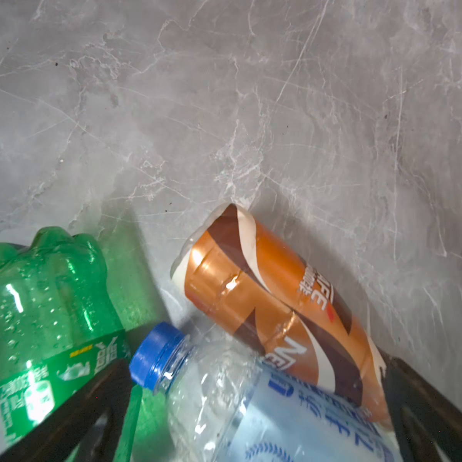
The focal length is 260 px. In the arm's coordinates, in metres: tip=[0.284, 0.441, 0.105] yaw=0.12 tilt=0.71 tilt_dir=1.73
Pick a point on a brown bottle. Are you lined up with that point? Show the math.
Brown bottle: pixel (267, 295)
Going straight down, the gripper lands at: (256, 350)
Offset right in the picture ≈ 0.006 m
Offset up in the picture ≈ 0.025 m
Picture right, in the arm's axes = (cos(yaw), sin(yaw)) = (cos(0.12), sin(0.12)) = (0.993, 0.120)
Picture up, in the arm's axes = (-sin(yaw), cos(yaw)) = (-0.120, 0.993)
Move = offset right * picture right + offset up * picture up = 0.006 * (0.993, 0.120) + 0.025 * (-0.120, 0.993) = (0.003, 0.026) m
Goal = tip + move = (0.284, 0.441) + (0.003, 0.026) = (0.287, 0.467) m
Distance to move = sqrt(0.003^2 + 0.026^2) = 0.026 m
Lined up (within 0.02 m)? 0.026 >= 0.02, so no
